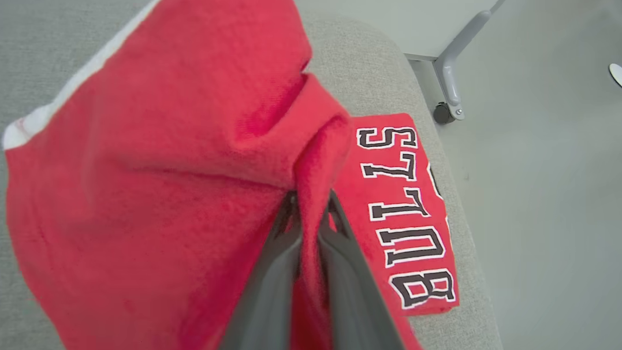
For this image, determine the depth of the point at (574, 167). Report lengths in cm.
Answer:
95.8 cm.
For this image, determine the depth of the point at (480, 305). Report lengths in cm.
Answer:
25.2 cm.
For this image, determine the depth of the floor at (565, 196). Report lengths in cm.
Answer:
89.9 cm.
